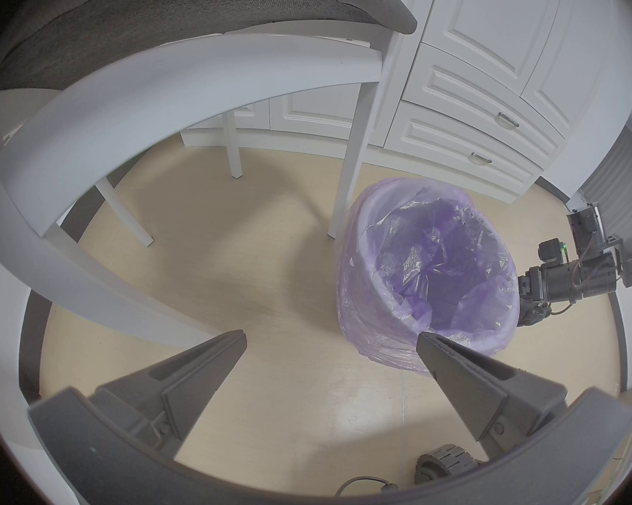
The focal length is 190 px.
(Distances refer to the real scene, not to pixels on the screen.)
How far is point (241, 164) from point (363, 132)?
50.2 centimetres

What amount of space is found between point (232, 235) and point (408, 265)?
0.399 meters

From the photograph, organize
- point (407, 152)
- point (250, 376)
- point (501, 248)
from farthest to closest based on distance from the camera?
point (407, 152) → point (250, 376) → point (501, 248)

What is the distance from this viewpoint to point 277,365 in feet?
1.040

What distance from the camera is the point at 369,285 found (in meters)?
0.160

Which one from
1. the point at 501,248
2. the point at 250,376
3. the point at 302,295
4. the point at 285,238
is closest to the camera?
the point at 501,248

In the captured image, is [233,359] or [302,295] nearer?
[233,359]

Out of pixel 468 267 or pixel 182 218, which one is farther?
pixel 182 218

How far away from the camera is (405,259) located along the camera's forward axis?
23.5 centimetres

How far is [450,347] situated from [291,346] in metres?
0.320

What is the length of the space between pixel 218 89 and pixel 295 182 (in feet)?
1.728

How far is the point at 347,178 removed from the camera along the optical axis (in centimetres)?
32.1

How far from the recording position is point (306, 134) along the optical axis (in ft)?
1.941

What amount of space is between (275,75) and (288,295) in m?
0.362

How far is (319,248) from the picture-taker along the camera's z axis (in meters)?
0.453

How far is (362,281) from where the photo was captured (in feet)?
0.543

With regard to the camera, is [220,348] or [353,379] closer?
[220,348]

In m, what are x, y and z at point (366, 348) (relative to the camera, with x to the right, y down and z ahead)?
(0.052, 0.103, 0.185)

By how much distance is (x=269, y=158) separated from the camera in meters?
0.628

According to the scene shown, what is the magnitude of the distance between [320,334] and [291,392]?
122 millimetres

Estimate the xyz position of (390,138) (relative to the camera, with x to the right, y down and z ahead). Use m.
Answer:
(0.251, -0.389, 0.552)

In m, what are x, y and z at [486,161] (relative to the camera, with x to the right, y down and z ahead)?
(0.663, -0.351, 0.519)

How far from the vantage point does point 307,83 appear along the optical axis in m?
0.104
